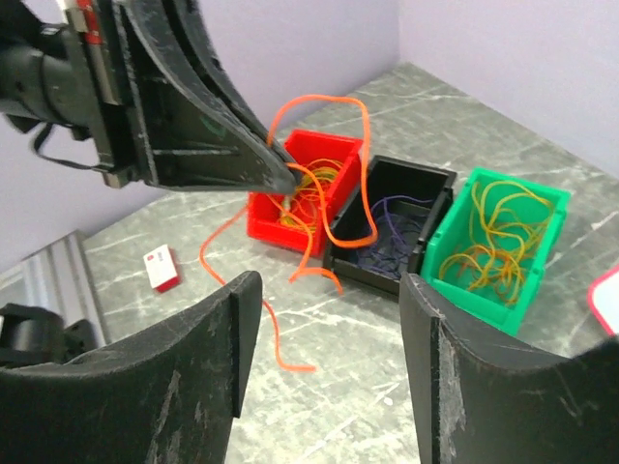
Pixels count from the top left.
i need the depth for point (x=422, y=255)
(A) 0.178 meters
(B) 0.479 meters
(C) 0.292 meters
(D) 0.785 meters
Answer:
(B) 0.479 meters
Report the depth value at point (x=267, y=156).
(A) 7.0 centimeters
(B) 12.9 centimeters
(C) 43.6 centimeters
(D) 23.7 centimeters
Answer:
(D) 23.7 centimeters
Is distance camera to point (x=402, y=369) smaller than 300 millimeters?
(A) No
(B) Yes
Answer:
(A) No
